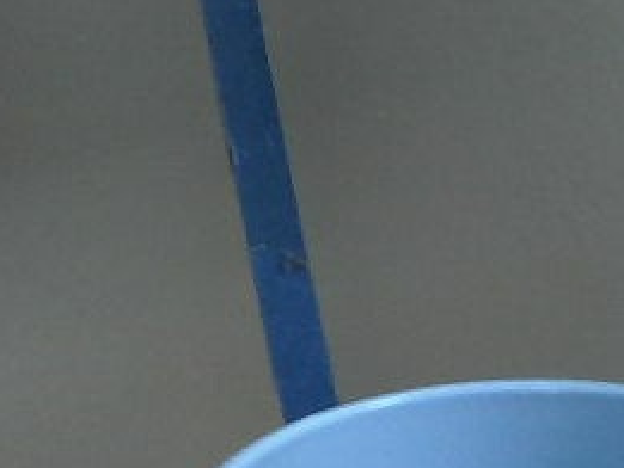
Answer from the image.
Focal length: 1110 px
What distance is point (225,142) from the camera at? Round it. Around 8 inches.
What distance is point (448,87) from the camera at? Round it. Around 8 inches.
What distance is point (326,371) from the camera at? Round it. Around 8 inches.
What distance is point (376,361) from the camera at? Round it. Around 8 inches.
